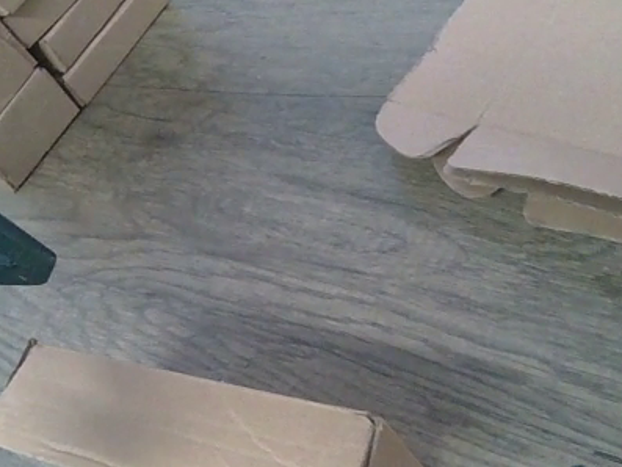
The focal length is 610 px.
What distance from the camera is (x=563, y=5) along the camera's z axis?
15.25 inches

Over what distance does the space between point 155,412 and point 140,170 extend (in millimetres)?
279

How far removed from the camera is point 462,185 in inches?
13.13

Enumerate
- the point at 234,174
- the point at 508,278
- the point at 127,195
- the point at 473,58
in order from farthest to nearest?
1. the point at 127,195
2. the point at 234,174
3. the point at 473,58
4. the point at 508,278

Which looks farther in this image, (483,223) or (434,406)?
(483,223)

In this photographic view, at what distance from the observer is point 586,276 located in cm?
29.8

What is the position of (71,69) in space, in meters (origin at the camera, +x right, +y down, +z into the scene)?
(-0.209, -0.143, 0.531)

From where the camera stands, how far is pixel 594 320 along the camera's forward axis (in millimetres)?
286

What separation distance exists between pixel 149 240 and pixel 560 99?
27.2cm

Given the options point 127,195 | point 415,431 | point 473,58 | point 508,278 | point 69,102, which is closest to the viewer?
point 415,431

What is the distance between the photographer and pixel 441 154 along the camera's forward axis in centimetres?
34.9

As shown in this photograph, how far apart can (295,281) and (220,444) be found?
15.6 cm

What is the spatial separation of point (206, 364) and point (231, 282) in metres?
0.05

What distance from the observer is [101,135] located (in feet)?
1.70

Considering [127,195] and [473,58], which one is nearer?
[473,58]

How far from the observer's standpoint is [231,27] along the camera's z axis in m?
0.53

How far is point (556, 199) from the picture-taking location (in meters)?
0.32

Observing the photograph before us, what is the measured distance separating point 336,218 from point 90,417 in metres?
0.19

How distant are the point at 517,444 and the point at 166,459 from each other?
153mm

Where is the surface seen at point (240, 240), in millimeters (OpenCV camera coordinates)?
(-46, 5, 394)

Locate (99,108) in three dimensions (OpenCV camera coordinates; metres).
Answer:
(-0.189, -0.111, 0.543)

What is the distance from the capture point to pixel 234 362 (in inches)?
13.55

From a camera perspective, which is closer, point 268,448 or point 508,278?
point 268,448
